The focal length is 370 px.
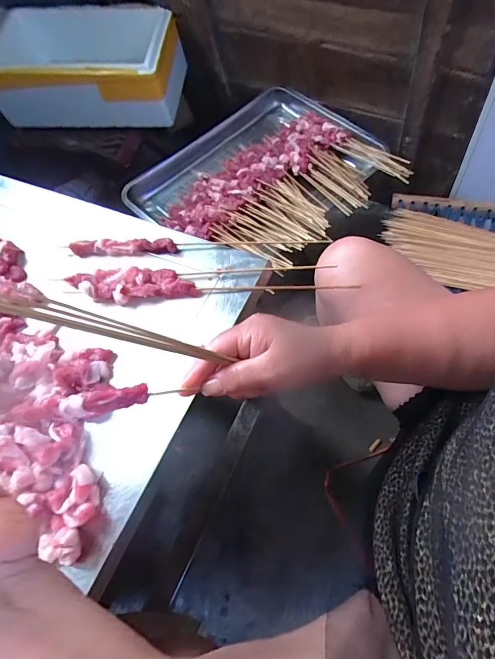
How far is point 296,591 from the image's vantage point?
71.0cm

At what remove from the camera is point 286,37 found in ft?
2.577

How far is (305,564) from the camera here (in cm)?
72.6

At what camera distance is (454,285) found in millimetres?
584

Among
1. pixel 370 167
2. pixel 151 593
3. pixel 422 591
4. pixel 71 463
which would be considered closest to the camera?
pixel 422 591

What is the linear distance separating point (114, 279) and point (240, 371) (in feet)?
0.568

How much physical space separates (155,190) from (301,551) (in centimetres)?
76.6

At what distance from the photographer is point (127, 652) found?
0.194m

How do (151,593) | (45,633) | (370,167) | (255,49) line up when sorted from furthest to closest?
1. (255,49)
2. (151,593)
3. (370,167)
4. (45,633)

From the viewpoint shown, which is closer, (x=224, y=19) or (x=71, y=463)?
(x=71, y=463)

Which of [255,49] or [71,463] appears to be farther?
[255,49]

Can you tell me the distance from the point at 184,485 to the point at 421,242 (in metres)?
0.671

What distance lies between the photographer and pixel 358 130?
29.27 inches

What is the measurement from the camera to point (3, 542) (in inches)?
8.41

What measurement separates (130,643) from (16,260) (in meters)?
0.365

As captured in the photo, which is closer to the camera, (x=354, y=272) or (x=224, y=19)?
(x=354, y=272)

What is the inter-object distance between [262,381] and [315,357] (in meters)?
0.046

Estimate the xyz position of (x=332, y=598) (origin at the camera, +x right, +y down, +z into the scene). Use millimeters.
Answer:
(176, 518, 695)

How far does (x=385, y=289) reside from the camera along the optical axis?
14.96 inches

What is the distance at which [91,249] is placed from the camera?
1.374ft

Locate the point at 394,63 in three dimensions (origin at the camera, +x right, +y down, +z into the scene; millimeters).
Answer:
(327, -576, 755)

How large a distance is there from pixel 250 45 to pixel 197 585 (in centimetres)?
112.6

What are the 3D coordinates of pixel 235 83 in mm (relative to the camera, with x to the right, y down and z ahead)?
(-11, -589, 912)
